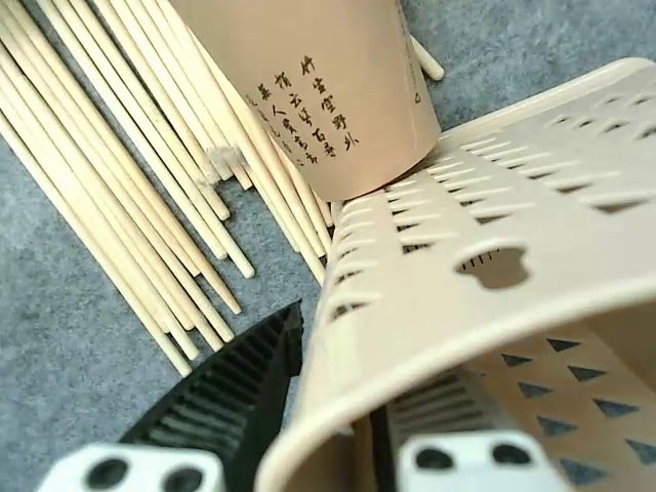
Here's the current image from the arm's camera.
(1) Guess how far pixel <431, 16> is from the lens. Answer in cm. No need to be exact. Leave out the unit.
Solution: 18
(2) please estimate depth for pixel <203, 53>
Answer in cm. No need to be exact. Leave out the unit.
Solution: 19
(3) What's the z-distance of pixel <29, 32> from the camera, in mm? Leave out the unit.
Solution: 186
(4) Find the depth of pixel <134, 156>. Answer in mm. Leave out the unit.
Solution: 200
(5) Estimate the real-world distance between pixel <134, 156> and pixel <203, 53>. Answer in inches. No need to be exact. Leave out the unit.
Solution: 2
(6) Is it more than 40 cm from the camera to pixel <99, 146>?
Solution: No.
